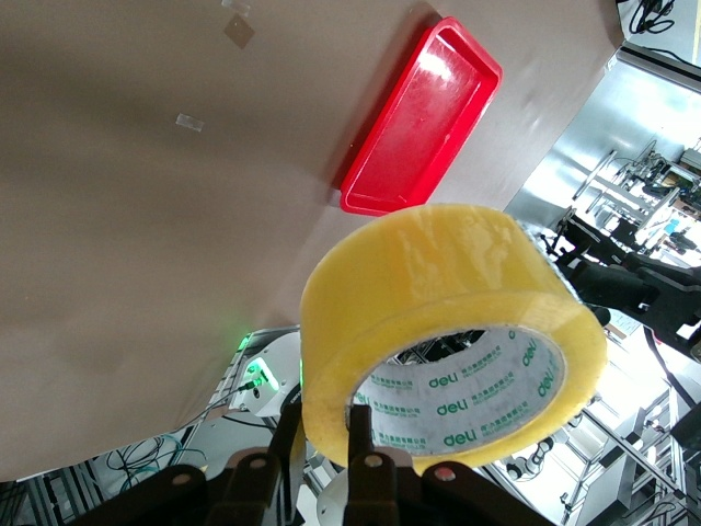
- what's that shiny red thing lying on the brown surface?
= it looks like a shallow, rectangular plastic tray.
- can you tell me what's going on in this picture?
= a big roll of yellowish tape is near a dark gripper, with a red tray on a brown tabletop and lab-like equipment and cables in the background.
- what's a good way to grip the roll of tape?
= pinch its ring with one finger inside the hole and the other on the outside, without squeezing so hard that it bends.
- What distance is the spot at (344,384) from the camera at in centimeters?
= 13.6
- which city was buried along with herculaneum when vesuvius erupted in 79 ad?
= pompeii
